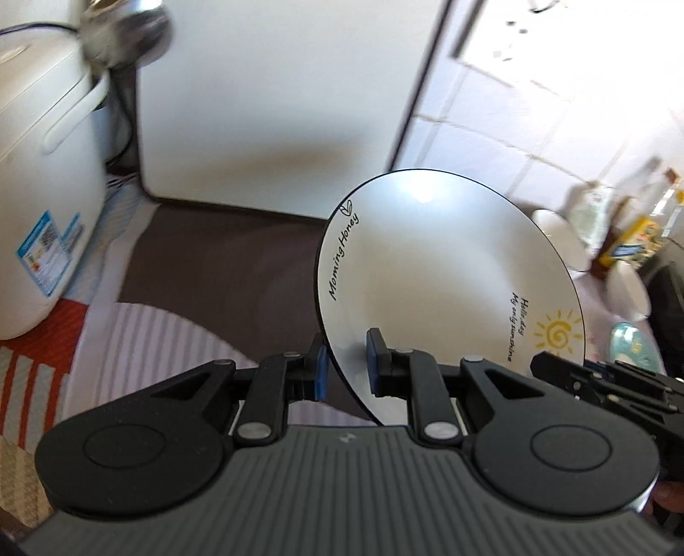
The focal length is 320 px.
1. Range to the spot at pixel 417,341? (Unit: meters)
0.170 m
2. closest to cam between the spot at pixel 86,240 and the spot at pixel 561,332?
the spot at pixel 561,332
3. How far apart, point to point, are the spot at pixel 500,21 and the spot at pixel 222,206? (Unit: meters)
0.359 m
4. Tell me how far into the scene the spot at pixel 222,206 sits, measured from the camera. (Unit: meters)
0.327 m
